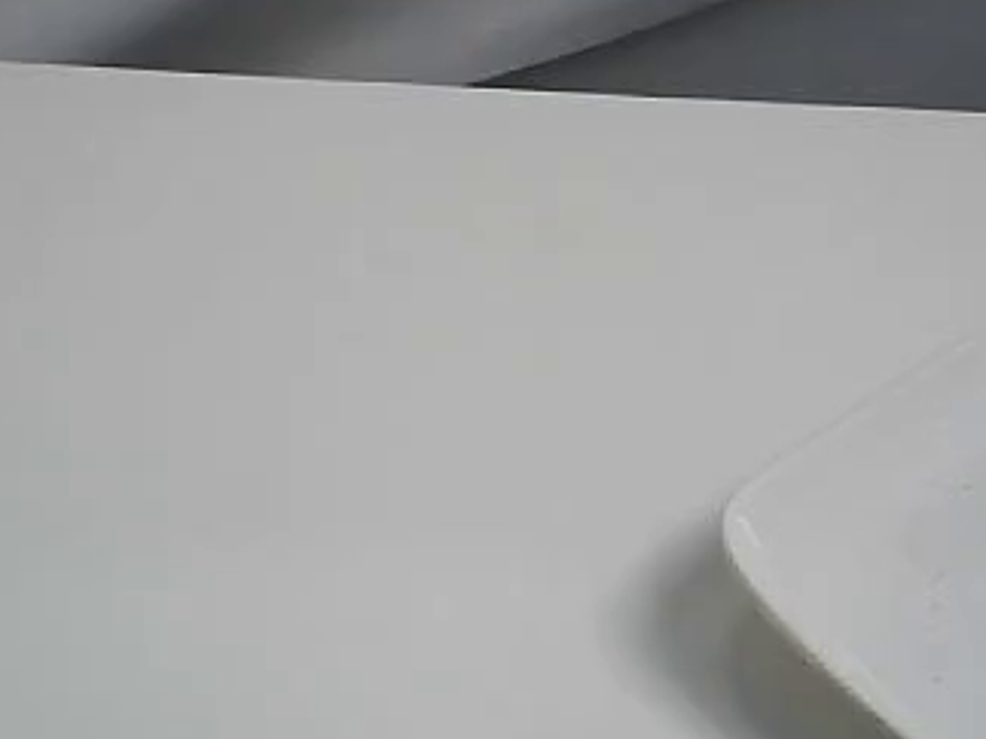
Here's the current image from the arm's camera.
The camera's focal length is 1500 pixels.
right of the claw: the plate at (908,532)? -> yes
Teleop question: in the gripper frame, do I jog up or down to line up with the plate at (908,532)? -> down
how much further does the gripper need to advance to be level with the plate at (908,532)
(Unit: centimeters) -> 25.2
